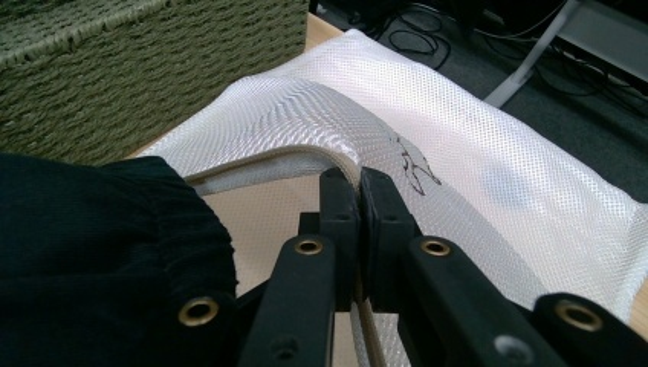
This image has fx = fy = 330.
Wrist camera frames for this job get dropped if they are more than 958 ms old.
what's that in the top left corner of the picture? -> It's a greenish woven basket.
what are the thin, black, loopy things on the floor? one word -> Cables
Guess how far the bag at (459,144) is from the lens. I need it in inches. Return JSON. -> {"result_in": 13.5}
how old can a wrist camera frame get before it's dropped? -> A frame is dropped once it is more than 958 ms old.
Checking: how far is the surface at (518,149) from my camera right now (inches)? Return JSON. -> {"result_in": 13.2}
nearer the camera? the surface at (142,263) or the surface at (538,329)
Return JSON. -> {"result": "surface at (538,329)"}
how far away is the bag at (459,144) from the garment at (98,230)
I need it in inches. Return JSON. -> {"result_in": 12.9}
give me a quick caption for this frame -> Black gripper jaws pinch the edge of some white mesh fabric next to a dark piece of cloth.
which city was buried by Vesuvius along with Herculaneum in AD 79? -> Pompeii was buried by the eruption too.
